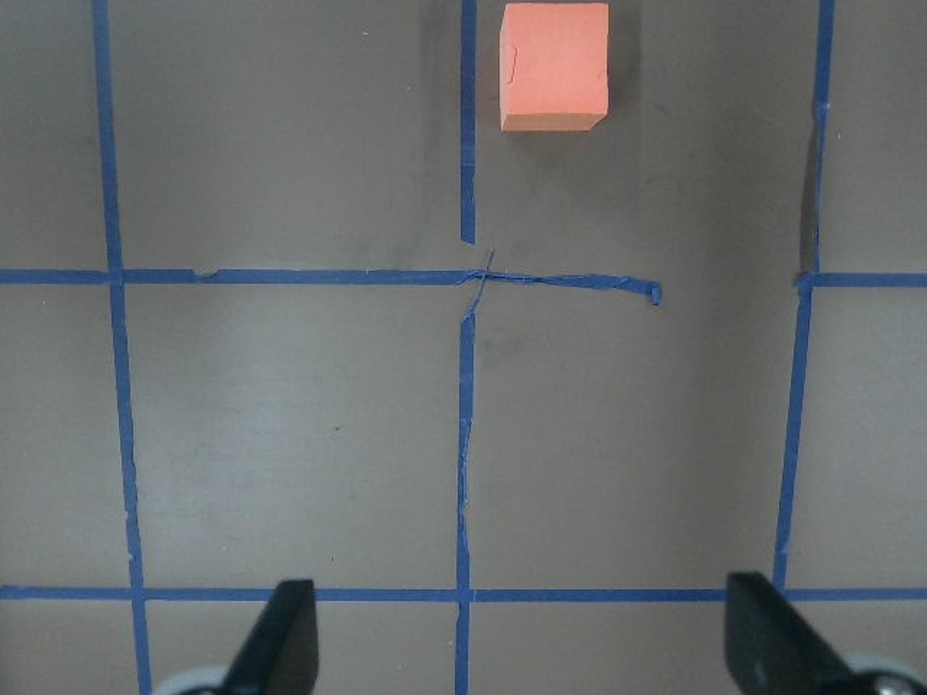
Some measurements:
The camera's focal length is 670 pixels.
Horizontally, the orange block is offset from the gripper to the right.
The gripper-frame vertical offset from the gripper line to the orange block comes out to 21.0 cm up.
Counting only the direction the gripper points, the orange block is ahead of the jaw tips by 25.0 cm.
